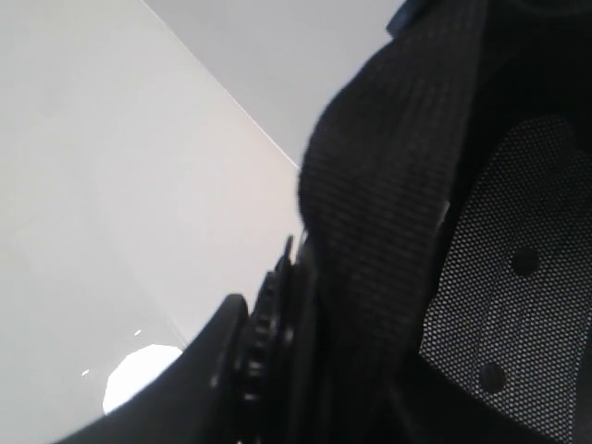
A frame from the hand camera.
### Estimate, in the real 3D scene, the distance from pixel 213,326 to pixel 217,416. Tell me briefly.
0.028 meters or so.

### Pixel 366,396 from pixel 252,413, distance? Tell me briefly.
Somewhere around 0.028 meters.

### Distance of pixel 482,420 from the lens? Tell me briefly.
Depth: 0.064 meters.

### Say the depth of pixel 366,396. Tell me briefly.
About 0.076 meters from the camera.

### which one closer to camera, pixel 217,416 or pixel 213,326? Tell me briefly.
Pixel 217,416 is nearer.

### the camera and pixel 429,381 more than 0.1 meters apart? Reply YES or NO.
NO

